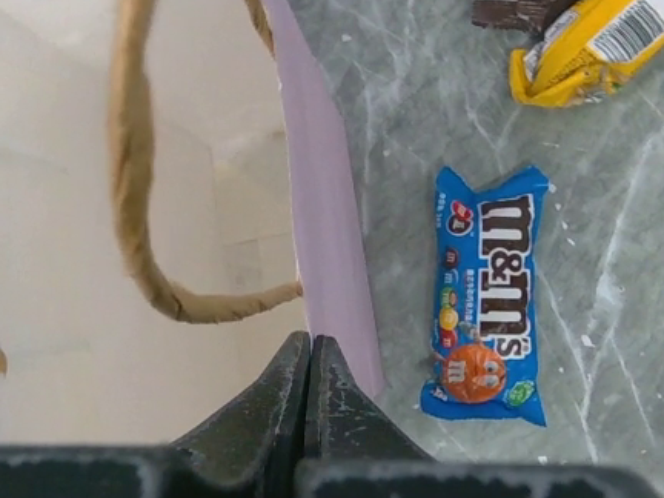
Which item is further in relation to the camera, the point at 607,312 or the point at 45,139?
the point at 607,312

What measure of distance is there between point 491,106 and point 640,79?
0.076 metres

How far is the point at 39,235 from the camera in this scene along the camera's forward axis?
0.572 feet

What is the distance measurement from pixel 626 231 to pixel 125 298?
247 millimetres

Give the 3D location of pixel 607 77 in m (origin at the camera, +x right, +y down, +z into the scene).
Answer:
(0.134, -0.083, 0.293)

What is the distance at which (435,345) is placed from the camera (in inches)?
11.97

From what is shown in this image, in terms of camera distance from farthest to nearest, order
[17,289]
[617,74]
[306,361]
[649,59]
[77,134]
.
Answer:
[649,59] > [617,74] > [77,134] > [17,289] > [306,361]

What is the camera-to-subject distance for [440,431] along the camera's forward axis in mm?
321

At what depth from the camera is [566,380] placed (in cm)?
31.0

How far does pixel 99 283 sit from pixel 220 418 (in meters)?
0.120

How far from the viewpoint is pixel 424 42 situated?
33.5cm

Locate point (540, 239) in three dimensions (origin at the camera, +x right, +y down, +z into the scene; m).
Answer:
(0.110, -0.005, 0.317)

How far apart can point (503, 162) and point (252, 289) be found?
0.497ft

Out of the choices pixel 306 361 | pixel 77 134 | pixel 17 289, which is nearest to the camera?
pixel 306 361

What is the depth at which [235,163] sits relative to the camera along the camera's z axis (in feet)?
1.091

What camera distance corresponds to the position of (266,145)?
1.091 ft

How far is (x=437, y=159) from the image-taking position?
33.0cm

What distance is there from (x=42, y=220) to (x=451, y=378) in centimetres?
20.3

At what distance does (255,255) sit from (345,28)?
138 mm

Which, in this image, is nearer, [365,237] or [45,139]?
[45,139]

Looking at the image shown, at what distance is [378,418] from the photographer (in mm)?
91

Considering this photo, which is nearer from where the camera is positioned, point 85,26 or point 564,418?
point 85,26

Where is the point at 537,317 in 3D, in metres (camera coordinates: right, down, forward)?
(0.108, 0.036, 0.314)
